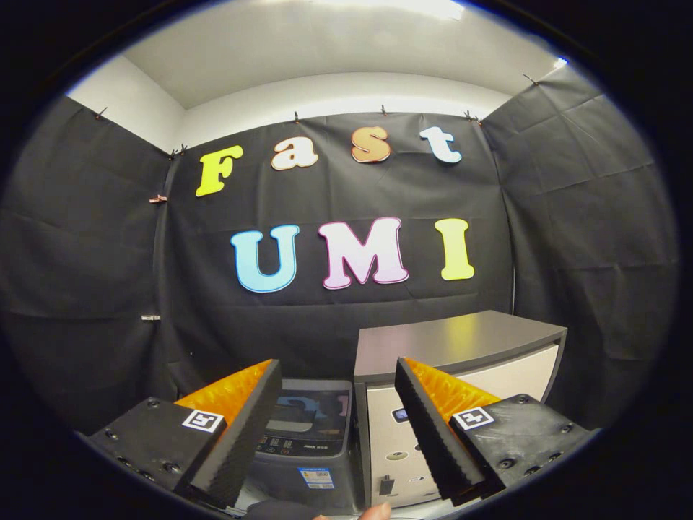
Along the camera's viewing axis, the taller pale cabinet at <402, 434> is 25.9 centimetres out.
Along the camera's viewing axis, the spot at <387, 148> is 106.1 centimetres out.
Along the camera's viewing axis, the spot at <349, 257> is 96.5 centimetres out.
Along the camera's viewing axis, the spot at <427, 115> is 111.8 centimetres out.
